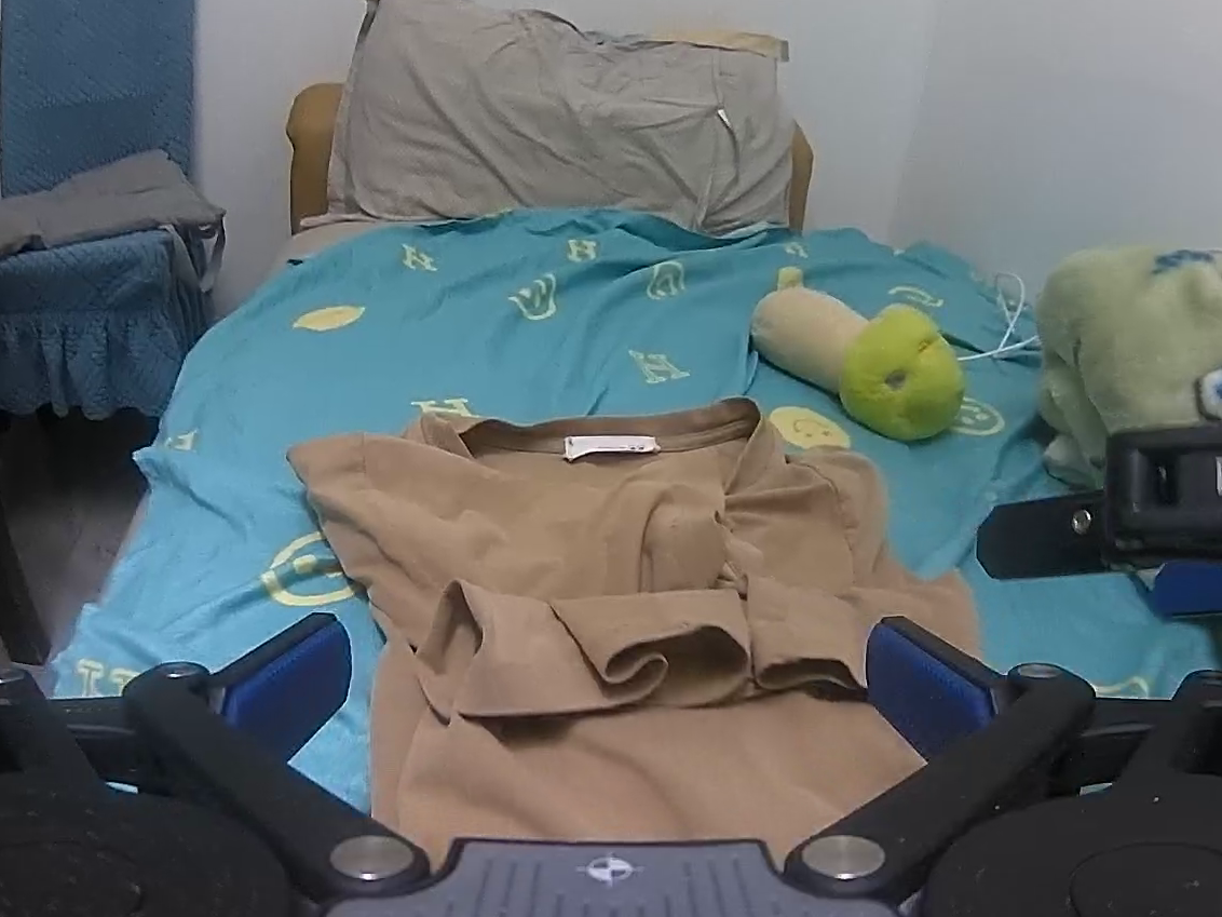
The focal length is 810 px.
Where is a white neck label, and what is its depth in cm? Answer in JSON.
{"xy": [611, 447], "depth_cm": 50.1}
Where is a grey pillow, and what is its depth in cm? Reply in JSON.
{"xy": [558, 120], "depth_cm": 105.7}
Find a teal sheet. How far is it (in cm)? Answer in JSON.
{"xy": [493, 324], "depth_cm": 69.1}
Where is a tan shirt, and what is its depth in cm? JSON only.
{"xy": [602, 562], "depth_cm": 39.3}
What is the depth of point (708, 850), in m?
0.061
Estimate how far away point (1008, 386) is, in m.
0.747
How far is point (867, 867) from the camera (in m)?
0.058
